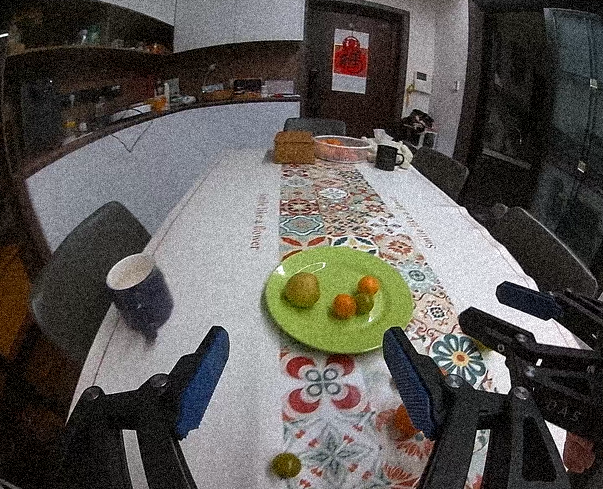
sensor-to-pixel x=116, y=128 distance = 34 inches
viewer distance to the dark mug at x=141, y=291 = 11 inches
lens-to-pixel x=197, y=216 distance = 24 inches
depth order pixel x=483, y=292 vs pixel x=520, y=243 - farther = Pixel x=520, y=243
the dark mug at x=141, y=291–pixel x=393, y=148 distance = 39 inches
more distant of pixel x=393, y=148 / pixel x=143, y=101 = Pixel x=143, y=101
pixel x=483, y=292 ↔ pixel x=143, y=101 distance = 83 inches
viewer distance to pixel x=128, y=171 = 40 inches
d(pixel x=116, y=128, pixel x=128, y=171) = 9 inches
